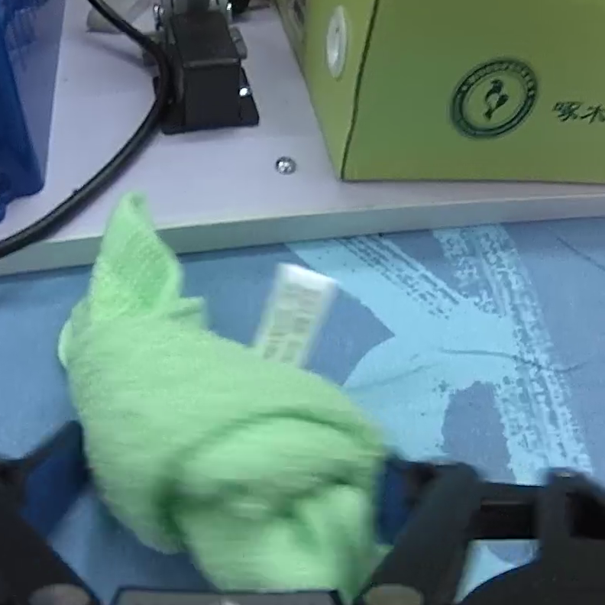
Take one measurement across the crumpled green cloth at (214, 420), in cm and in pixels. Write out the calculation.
Physical span ≈ 5.1 cm
Edge pixels: (118, 520), (274, 359)
Span in the image = √((274 - 118)² + (520 - 359)²) = 224 px
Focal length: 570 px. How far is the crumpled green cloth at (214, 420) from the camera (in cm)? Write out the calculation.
Depth = focal length · physical span / span in the image = 570 · 5.1 / 224 = 13.0 cm
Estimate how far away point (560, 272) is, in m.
0.202
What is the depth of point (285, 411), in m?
0.118
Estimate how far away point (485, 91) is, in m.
0.170
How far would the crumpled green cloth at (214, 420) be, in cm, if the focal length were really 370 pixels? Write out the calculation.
Depth = focal length · physical span / span in the image = 370 · 5.1 / 224 = 8.4 cm
